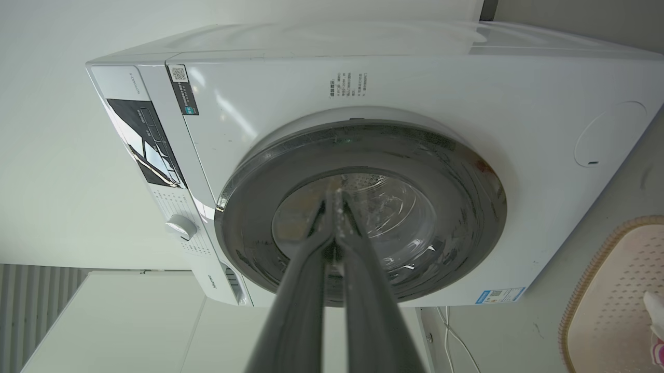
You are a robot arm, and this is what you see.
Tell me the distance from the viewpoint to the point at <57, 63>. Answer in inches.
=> 35.1
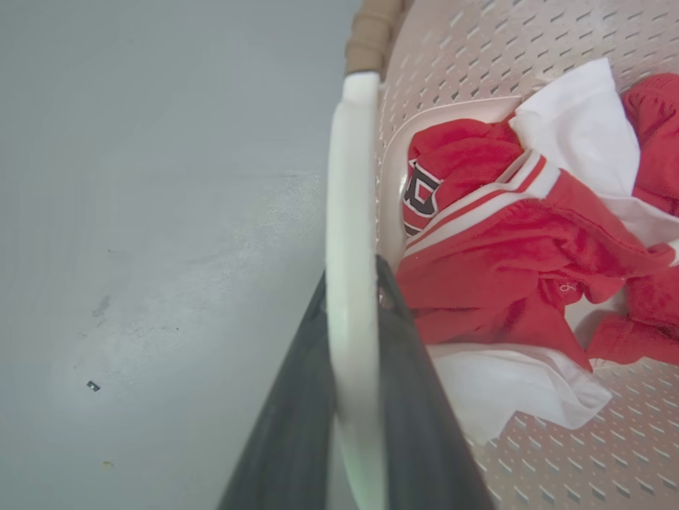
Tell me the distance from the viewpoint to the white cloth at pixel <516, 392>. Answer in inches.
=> 7.2
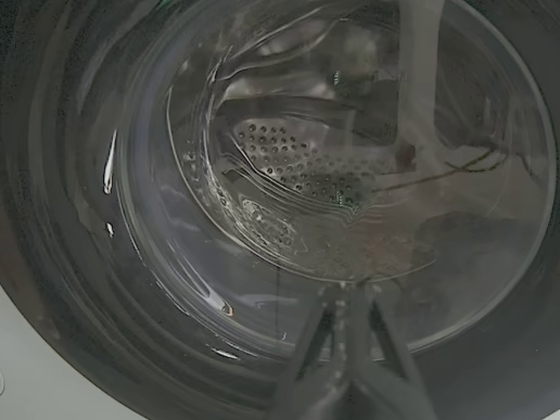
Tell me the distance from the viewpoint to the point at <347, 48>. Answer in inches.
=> 15.1
